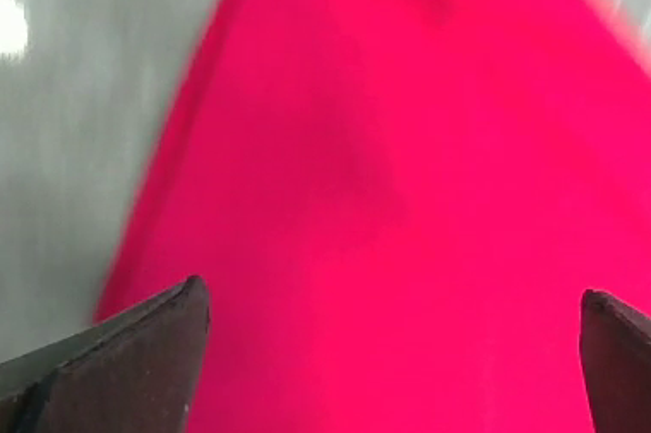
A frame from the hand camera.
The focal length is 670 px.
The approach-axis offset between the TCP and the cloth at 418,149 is 136 millimeters.
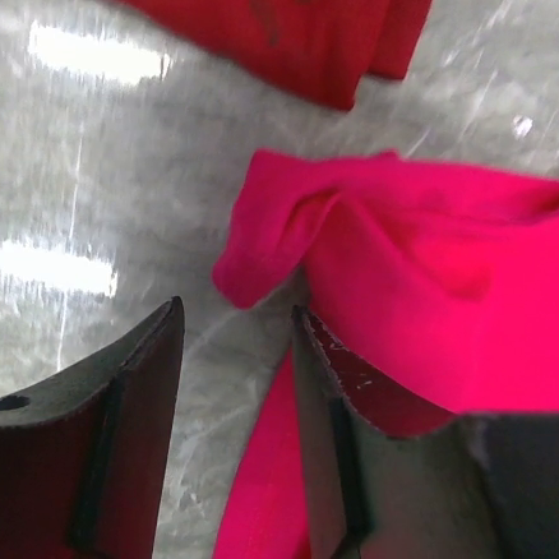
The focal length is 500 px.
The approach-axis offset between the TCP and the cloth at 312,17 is 52 millimeters.
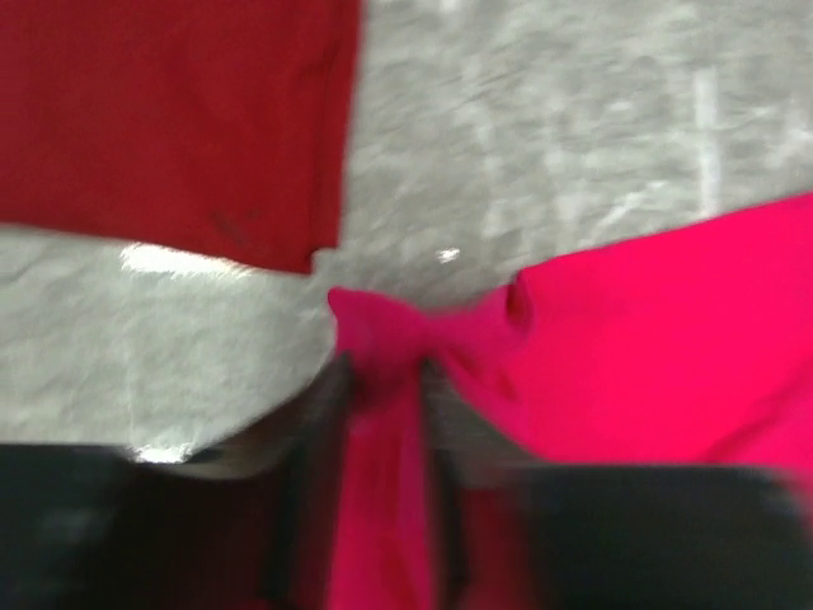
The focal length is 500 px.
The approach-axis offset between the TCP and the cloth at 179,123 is 92 millimeters.
